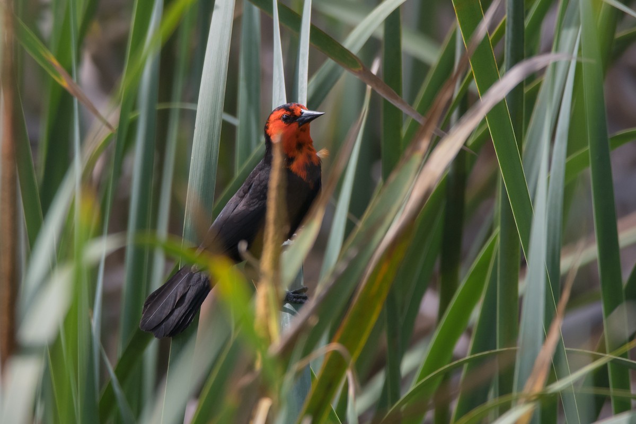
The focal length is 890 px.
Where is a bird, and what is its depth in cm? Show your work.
Position in the image: (244, 221)
Edge pixels: (156, 335), (322, 112)
Size in the image = √((322 − 156)² + (335 − 112)²) = 278 px
Actual size ≈ 19.5 cm
Depth = focal length × actual size / size in the image = 890 × 19.5 / 278 = 62.4 cm
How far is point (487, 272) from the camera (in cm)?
51.3
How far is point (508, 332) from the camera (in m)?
0.48
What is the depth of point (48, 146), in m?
0.54
